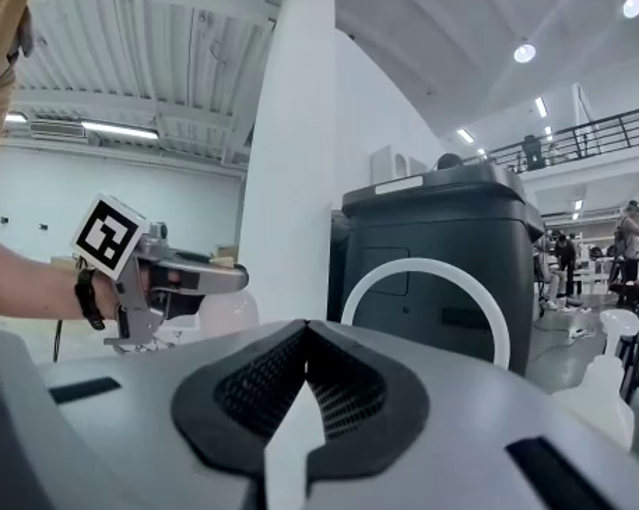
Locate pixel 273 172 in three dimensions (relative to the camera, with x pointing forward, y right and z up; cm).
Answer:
(55.7, -13.1, 23.1)

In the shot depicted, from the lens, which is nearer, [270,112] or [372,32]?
[270,112]

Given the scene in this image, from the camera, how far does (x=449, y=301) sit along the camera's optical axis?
0.438m

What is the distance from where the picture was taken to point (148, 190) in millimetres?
3068

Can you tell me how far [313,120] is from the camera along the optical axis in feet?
1.990

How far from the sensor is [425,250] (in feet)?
1.587

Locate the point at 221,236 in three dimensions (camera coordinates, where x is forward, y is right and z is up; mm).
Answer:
(3691, -1813, 304)

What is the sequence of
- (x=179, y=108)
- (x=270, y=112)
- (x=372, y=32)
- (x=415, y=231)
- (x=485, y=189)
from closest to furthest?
(x=485, y=189), (x=415, y=231), (x=270, y=112), (x=179, y=108), (x=372, y=32)

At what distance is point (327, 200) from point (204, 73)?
2256mm

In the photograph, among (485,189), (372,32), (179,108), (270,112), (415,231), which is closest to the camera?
(485,189)

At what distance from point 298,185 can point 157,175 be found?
4038 mm

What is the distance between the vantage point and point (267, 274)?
573 millimetres

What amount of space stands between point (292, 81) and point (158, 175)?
3943 mm

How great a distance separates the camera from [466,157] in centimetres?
443.8

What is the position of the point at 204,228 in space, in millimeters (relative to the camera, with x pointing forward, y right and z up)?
(3557, -2101, 443)

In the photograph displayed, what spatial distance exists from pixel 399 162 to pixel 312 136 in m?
1.565

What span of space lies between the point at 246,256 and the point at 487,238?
2.099 feet

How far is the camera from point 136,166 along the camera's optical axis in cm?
290.9

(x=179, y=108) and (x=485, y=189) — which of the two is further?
(x=179, y=108)

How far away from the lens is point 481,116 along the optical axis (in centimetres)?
367.5

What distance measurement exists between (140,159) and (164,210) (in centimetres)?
104.6

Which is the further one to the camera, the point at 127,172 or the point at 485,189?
the point at 127,172

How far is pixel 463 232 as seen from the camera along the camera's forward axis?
422mm
